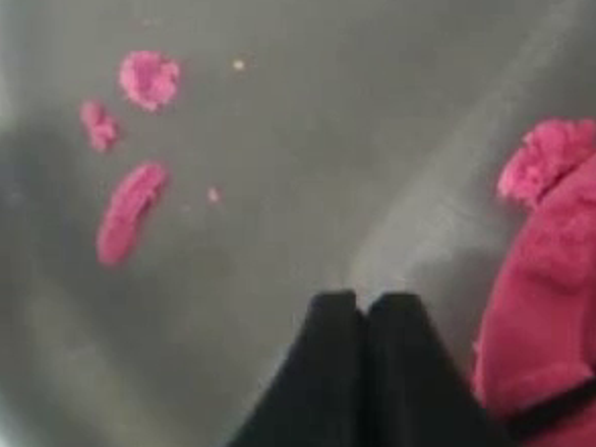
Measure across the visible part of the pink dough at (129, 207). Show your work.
Real size: about 1.6 cm
Edge pixels: (102, 261), (152, 164)
Size in pixels = sqrt((152 - 102)^2 + (261 - 164)^2) = 109 px
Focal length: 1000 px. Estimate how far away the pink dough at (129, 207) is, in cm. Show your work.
Depth = focal length * real size / size in pixels = 1000 * 1.6 / 109 = 14.7 cm
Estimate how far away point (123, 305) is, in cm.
14.5
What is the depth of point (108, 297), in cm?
14.5
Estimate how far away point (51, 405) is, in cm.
13.6
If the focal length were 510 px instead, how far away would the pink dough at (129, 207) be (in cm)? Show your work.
Depth = focal length * real size / size in pixels = 510 * 1.6 / 109 = 7.5 cm
